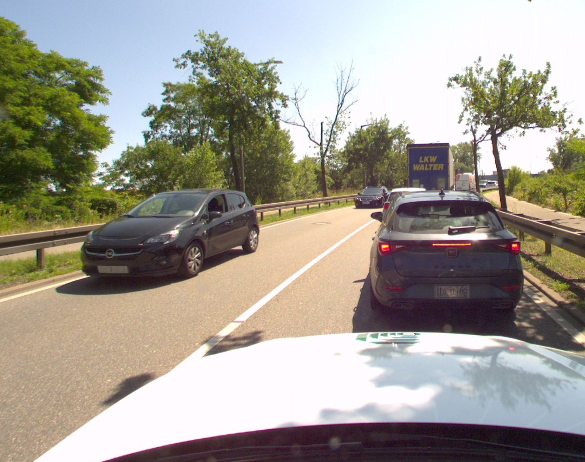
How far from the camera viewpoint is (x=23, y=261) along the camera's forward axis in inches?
357

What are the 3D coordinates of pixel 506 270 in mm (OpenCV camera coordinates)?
(2182, 423, 3746)

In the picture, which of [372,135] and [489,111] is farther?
[372,135]

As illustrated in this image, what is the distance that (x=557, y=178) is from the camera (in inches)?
768

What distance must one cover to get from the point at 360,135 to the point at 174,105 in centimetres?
2073

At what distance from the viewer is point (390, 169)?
54.1 meters

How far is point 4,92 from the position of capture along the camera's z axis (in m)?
19.9

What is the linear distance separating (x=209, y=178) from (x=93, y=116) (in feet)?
23.2

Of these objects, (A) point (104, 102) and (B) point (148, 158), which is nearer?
(A) point (104, 102)

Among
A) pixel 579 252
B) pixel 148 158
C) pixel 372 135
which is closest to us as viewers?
pixel 579 252

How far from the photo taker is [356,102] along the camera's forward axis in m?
26.6

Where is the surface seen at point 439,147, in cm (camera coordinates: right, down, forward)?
(879, -484, 2215)

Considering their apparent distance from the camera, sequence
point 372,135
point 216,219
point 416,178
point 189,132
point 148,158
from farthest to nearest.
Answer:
1. point 189,132
2. point 372,135
3. point 148,158
4. point 416,178
5. point 216,219

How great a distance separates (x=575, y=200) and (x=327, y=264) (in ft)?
40.1

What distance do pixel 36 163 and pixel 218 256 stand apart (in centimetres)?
1647

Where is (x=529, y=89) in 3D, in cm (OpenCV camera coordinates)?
(777, -452, 1130)

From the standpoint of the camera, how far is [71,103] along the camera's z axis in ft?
73.8

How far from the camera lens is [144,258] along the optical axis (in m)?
7.43

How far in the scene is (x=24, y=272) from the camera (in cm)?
811

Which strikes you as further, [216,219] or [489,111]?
[489,111]

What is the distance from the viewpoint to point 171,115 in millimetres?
43471

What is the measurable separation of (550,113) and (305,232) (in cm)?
1026

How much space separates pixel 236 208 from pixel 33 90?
17140mm
